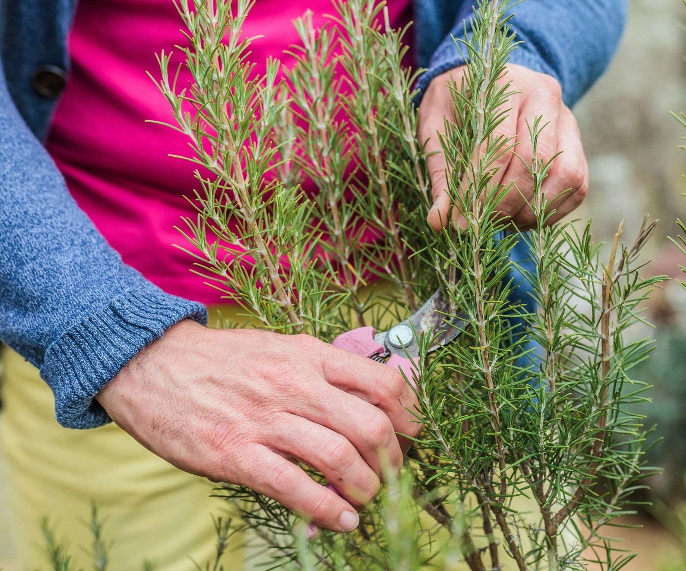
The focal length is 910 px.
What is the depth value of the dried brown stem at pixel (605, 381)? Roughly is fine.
0.42 metres.

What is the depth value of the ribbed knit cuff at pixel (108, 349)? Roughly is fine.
0.46 metres.

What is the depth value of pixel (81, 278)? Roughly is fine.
0.49 metres.

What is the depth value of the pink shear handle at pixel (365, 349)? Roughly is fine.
0.46 metres.

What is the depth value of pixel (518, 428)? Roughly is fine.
0.43 metres.

